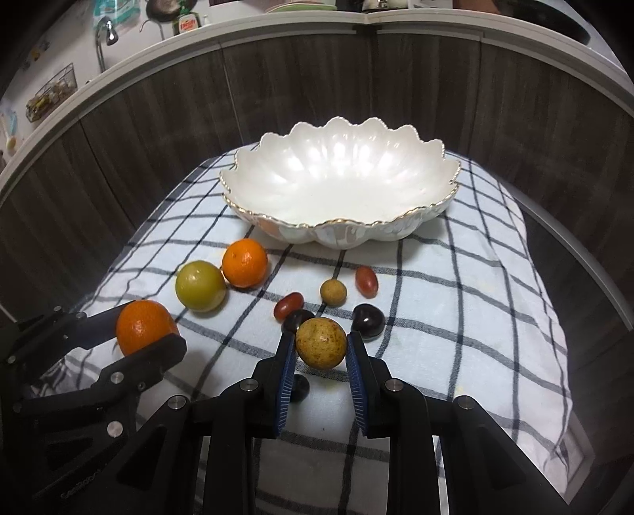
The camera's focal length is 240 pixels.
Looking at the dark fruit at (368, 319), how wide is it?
The dark fruit at (368, 319): about 2.5 cm.

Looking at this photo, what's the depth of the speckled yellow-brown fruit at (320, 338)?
The speckled yellow-brown fruit at (320, 338) sits about 11.0 cm away.

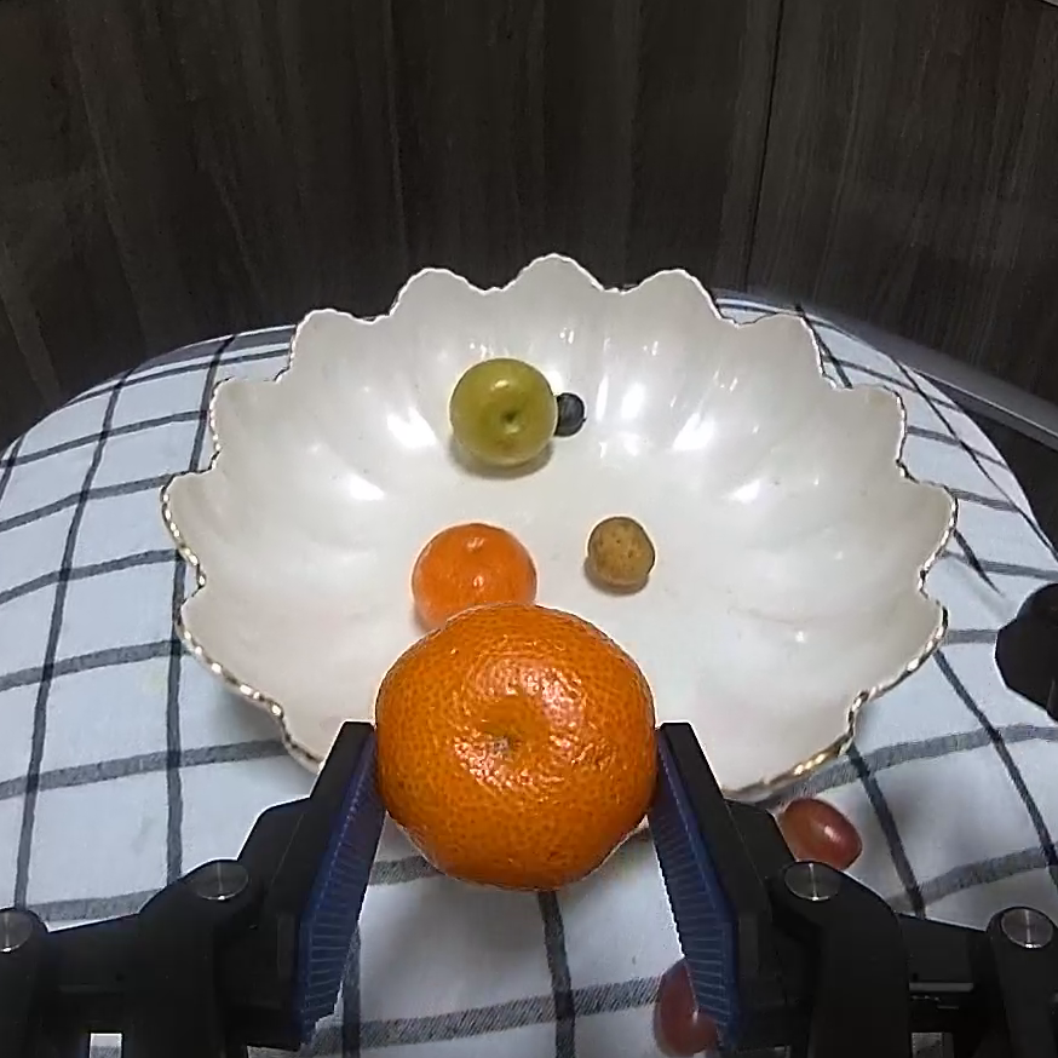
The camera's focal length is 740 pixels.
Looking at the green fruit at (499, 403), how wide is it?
The green fruit at (499, 403): about 4.7 cm.

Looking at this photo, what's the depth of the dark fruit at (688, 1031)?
The dark fruit at (688, 1031) sits about 17.1 cm away.

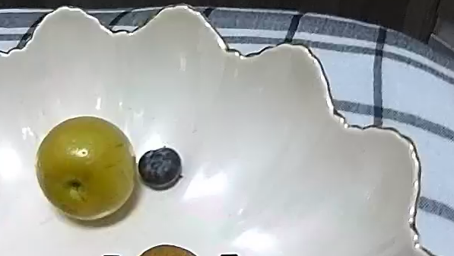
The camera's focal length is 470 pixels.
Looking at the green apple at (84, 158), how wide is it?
The green apple at (84, 158): about 4.6 cm.

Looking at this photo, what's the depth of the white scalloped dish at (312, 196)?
The white scalloped dish at (312, 196) sits about 20.0 cm away.

